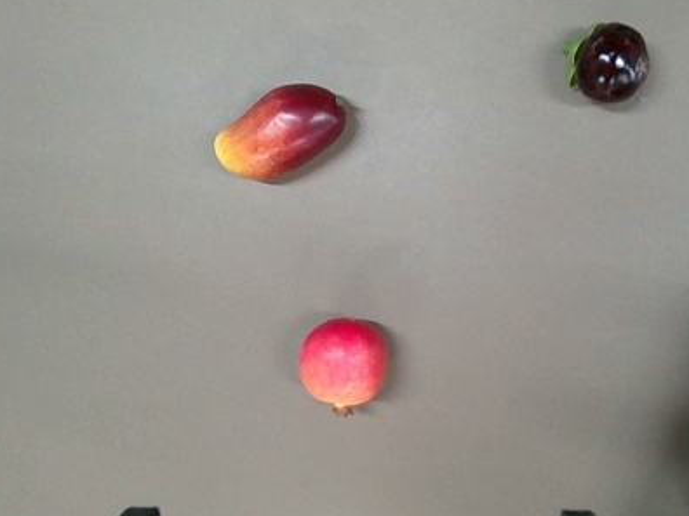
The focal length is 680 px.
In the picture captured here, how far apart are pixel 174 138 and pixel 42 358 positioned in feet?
0.903

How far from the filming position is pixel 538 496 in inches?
23.78

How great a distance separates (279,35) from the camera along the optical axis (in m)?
0.633

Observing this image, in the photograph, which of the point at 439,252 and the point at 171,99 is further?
the point at 171,99

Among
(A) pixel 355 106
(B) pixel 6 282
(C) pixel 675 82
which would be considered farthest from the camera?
(B) pixel 6 282

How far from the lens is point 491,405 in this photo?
609 millimetres

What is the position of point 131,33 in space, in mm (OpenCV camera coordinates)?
(-201, -213, 671)

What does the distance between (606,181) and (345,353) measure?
0.269 m

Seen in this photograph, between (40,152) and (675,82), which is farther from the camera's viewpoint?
(40,152)

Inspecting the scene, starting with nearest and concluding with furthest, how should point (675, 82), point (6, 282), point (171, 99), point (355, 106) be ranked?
point (675, 82)
point (355, 106)
point (171, 99)
point (6, 282)

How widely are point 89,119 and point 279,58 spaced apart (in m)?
0.203

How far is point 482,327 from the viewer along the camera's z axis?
60.5cm

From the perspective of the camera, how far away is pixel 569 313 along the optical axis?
23.00 inches

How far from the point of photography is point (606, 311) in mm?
576

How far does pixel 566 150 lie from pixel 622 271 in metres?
0.117

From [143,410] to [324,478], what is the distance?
200mm

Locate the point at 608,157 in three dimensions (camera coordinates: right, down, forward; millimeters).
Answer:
(227, -87, 566)

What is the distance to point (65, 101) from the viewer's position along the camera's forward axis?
69.5 cm

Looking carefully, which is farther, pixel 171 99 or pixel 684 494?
pixel 171 99

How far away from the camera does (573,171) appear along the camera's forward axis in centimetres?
57.4

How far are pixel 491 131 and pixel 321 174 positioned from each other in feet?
0.526

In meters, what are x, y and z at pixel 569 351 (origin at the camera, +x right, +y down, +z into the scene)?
(0.202, 0.084, 0.587)

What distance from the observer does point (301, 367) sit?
1.963ft
